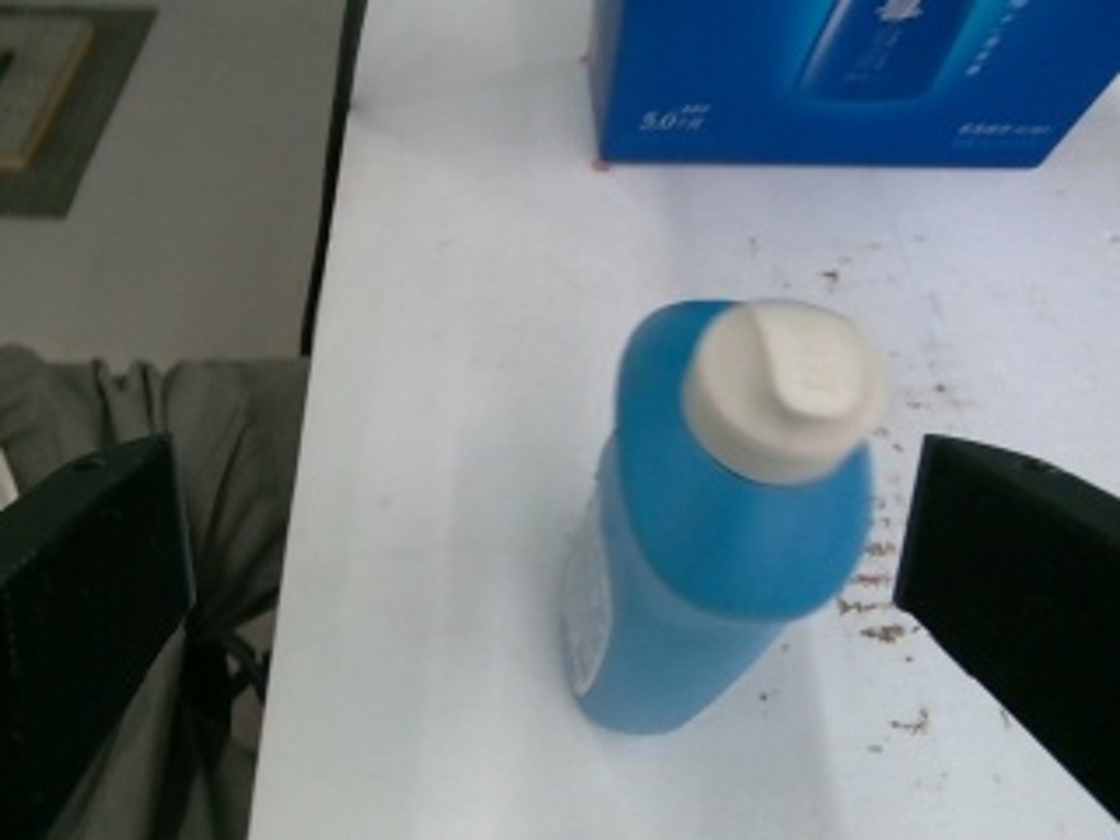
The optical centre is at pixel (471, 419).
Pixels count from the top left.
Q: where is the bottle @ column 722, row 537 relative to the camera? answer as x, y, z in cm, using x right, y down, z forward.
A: (4.8, 2.3, 14.5)
